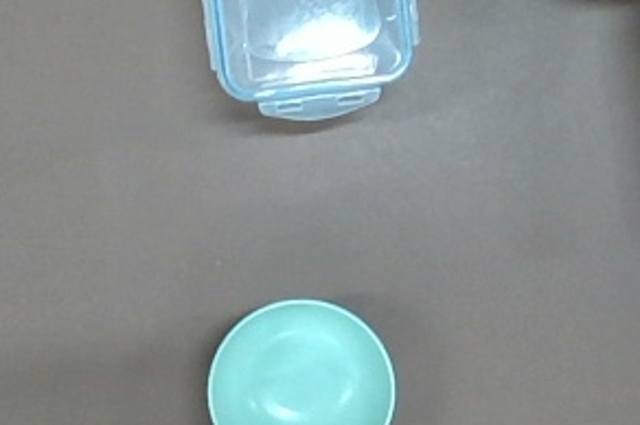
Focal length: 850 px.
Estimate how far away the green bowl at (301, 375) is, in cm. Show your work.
Actual size ≈ 13.8 cm
Opposite edges: (209, 392), (395, 392)
Apparent size = 395 − 209 = 186 px
Distance from the camera = focal length × actual size / apparent size = 850 × 13.8 / 186 = 63.1 cm
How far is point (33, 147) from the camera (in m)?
0.639
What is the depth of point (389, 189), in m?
0.642
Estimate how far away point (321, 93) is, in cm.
57.6
